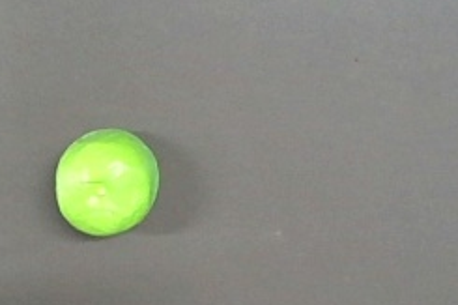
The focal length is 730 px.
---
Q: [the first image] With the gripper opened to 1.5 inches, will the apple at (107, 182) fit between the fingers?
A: No
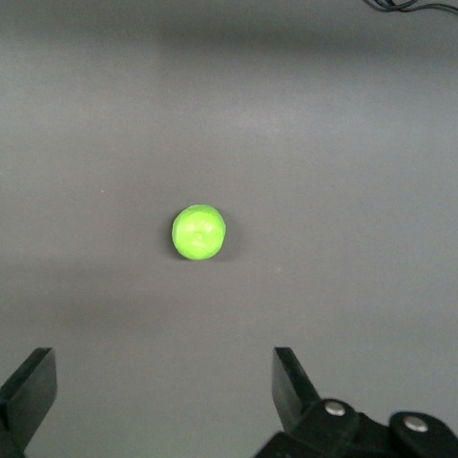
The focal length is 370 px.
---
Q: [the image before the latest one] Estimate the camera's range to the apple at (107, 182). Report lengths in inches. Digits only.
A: 19.7
